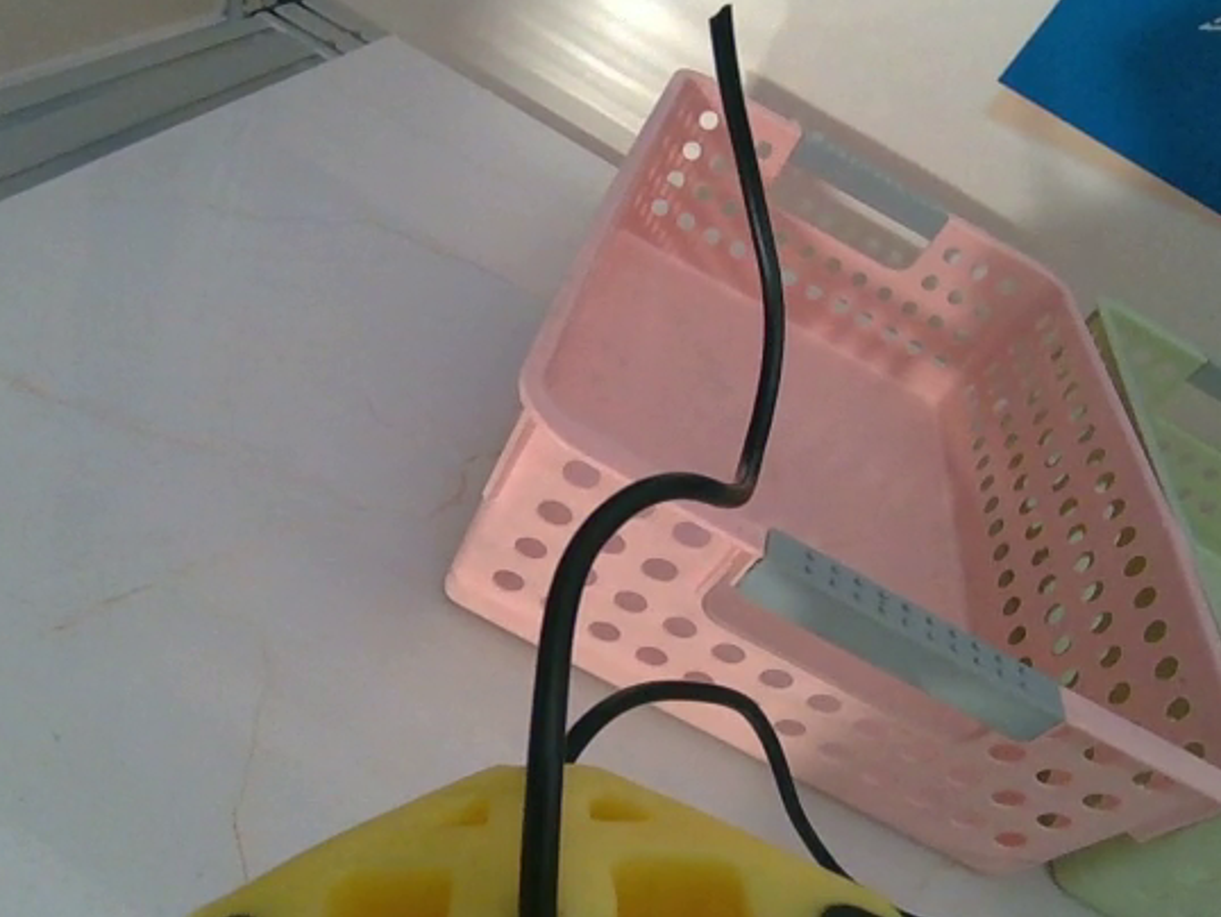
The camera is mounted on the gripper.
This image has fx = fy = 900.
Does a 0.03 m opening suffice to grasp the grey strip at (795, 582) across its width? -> yes
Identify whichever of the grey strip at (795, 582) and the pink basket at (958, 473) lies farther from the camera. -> the pink basket
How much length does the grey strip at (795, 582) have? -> 0.078 m
